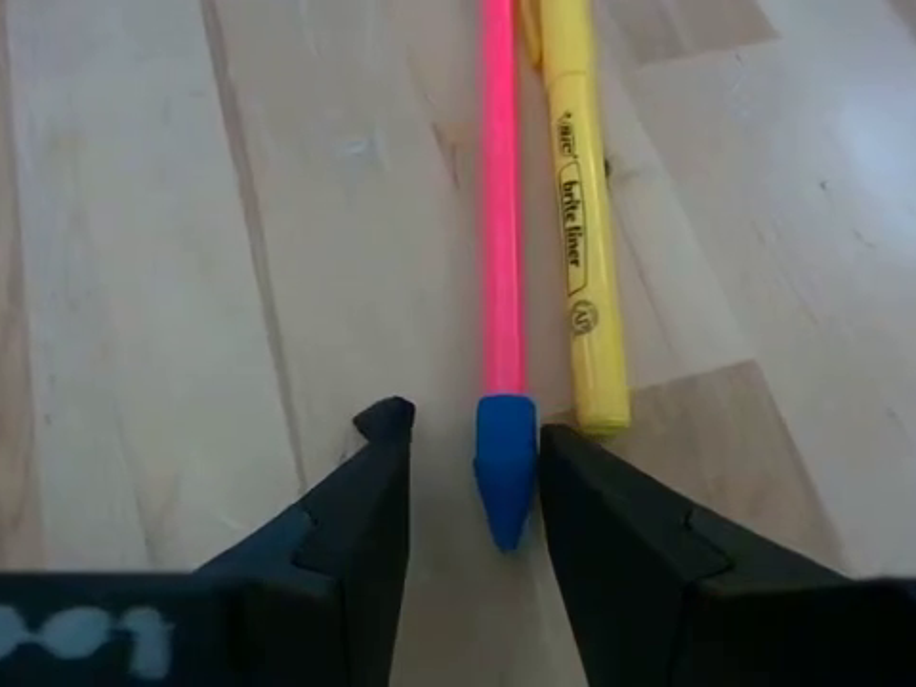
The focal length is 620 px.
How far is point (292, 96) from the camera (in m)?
0.138
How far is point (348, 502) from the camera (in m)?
0.076
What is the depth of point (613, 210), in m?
0.131
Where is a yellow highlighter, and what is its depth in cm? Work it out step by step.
Position in the image: (575, 210)
Opposite edges: (559, 221), (611, 216)
Span in pixels = √((611 − 559)² + (221 − 216)²) = 52 px
Real span ≈ 1.0 cm
Distance from the camera = focal length × real span / span in pixels = 620 × 1.0 / 52 = 11.9 cm
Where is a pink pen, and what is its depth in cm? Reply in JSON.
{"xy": [499, 210], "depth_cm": 12.4}
